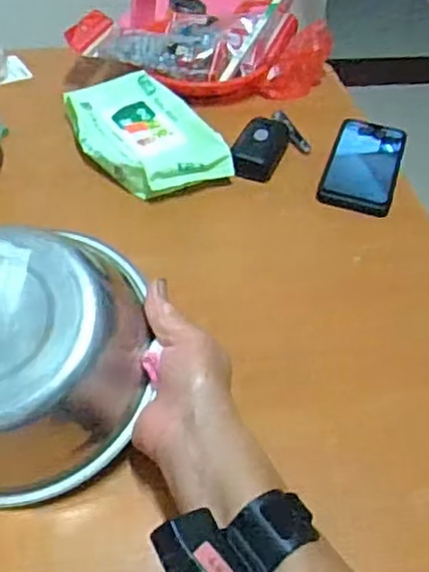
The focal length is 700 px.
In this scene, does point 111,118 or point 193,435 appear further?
point 111,118

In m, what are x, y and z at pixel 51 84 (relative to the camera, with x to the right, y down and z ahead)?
(-0.206, -0.256, 0.879)

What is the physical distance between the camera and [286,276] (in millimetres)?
677

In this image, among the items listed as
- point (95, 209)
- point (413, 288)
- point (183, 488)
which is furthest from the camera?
point (95, 209)

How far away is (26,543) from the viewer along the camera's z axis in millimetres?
457

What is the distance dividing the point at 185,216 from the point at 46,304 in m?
0.288

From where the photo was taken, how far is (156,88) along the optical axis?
806 millimetres

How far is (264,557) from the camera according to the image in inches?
15.18

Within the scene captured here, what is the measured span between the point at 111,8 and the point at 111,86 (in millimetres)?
1378

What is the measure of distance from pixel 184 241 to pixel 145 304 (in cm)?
21.3

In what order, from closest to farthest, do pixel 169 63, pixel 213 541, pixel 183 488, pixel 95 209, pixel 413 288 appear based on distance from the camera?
pixel 213 541, pixel 183 488, pixel 413 288, pixel 95 209, pixel 169 63

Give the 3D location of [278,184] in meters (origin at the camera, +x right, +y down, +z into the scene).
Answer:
(0.069, -0.109, 0.742)

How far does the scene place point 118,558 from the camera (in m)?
0.451

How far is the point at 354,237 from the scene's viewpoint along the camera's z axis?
687 mm

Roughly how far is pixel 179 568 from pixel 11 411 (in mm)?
146

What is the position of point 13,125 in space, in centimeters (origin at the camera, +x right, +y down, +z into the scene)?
(-22.8, -18.3, 79.0)

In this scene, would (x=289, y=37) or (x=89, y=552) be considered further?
(x=289, y=37)

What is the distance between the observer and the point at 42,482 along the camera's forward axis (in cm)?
47.7

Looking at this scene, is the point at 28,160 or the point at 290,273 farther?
the point at 28,160

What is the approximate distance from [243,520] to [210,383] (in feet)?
0.301

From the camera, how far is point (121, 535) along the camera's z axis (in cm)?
46.0

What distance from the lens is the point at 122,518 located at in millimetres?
468

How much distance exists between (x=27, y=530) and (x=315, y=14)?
6.396 ft
